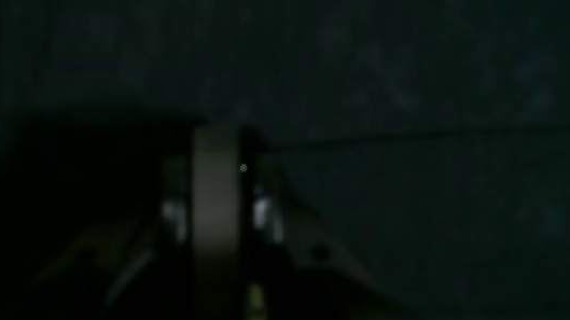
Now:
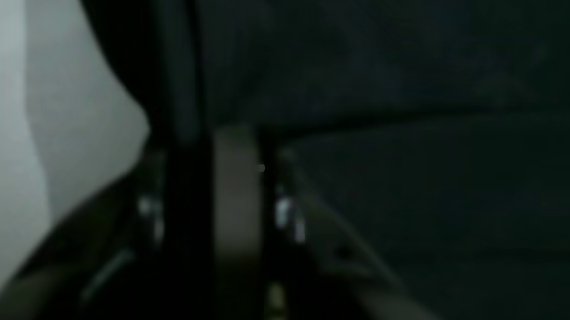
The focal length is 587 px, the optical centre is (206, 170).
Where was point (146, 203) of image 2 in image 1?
on the gripper
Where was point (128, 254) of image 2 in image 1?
on the gripper
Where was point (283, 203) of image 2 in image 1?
on the gripper
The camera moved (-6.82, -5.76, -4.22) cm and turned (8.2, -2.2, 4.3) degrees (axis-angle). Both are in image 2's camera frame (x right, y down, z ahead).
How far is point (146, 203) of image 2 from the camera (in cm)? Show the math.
Match in image 1: it moves with the camera, so can't triangulate
Depth ≈ 9.7 cm
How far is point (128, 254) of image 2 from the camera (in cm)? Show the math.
Match in image 1: it moves with the camera, so can't triangulate
Depth ≈ 8.8 cm
